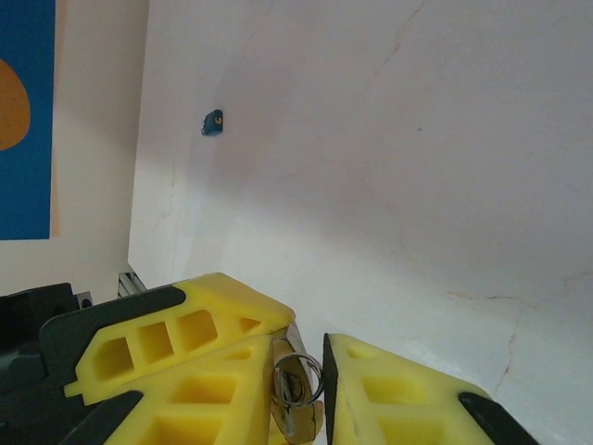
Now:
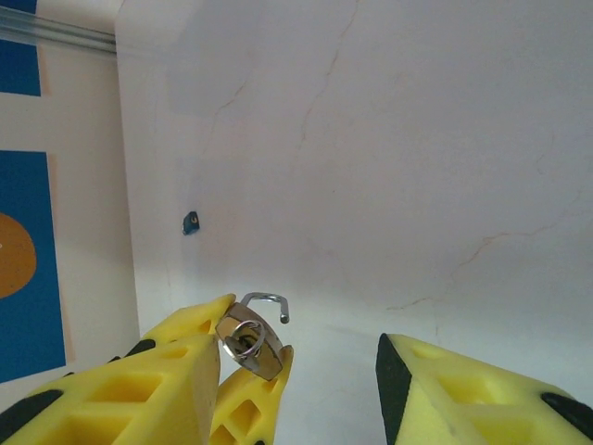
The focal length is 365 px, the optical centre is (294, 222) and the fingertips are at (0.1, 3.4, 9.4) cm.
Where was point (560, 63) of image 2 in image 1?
out of view
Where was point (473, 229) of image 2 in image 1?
out of view
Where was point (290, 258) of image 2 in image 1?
[333, 198]
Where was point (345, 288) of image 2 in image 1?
[397, 252]
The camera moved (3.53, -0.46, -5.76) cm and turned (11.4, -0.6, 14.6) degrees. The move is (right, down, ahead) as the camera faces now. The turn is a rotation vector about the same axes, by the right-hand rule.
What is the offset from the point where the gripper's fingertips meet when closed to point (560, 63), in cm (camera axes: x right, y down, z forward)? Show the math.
In image 1: out of view, so can't triangulate
Depth ≈ 16.1 cm
Right of the camera ≈ 11.9 cm
Down from the camera ≈ -7.1 cm
From the fingertips = (right, down, depth) − fingertips = (11.9, -7.1, 16.1) − (0.1, 3.4, 9.4) = (11.8, -10.5, 6.7) cm
Between the fingers? no
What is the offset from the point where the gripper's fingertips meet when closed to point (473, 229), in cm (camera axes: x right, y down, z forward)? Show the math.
In image 1: out of view, so can't triangulate
Depth ≈ 19.6 cm
Right of the camera = (x − centre x) × depth / focal length = (473 − 294) × 19.6 / 365 = 9.6 cm
Down from the camera = (y − centre y) × depth / focal length = (229 − 222) × 19.6 / 365 = 0.4 cm
From the fingertips = (right, down, depth) − fingertips = (9.6, 0.4, 19.6) − (0.1, 3.4, 9.4) = (9.5, -3.0, 10.2) cm
Between the fingers? no
